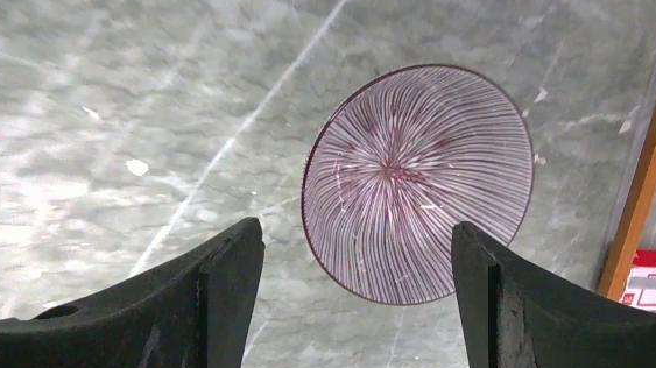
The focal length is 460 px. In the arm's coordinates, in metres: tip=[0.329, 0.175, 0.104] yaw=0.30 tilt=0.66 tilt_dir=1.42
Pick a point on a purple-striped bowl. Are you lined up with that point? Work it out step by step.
Purple-striped bowl: at (418, 183)
Spot straight below the gripper: (307, 152)
Error right in the image: about 0.060 m
Error up in the image: about -0.020 m
Image right, in the arm's axes = (cos(yaw), sin(yaw)) = (cos(0.30), sin(0.30)) = (0.955, 0.296)
Image up, in the arm's axes = (-sin(yaw), cos(yaw)) = (-0.296, 0.955)
Move = error right * image right + error up * image up = 0.060 * (0.955, 0.296) + (-0.020) * (-0.296, 0.955) = (0.063, -0.001) m
Goal = tip + move = (0.329, 0.175) + (0.063, -0.001) = (0.392, 0.174) m
Distance to move = sqrt(0.063^2 + (-0.001)^2) = 0.063 m
Lined up (within 0.02 m)? 0.063 >= 0.02, so no
